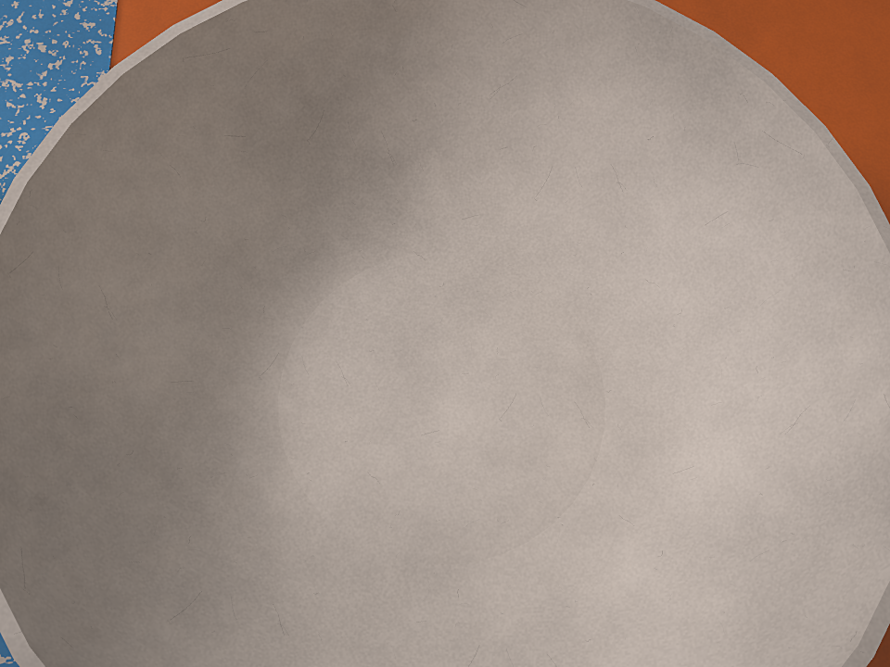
If you measured straight from the bowl at (443, 351) to point (346, 285) with a ruler, what would you get?
Answer: ~30 mm
From point (781, 79), how far is point (691, 135)?
Answer: ~65 mm
What is the depth value of the bowl at (443, 351)?
Answer: ~221 mm
Tell me how far into the scene point (691, 135) sits, measured from the camera.
Answer: ~215 mm
Point (758, 49) is how far from the camera?
Answer: ~264 mm
Work out how far point (781, 79) is from the camera's viewpoint.
Answer: ~260 mm
Would point (346, 285) be more than 100 mm from the camera in this shot? (Y/N)
Answer: Y
Estimate the true distance between point (373, 359) and point (758, 49).
Answer: ~149 mm
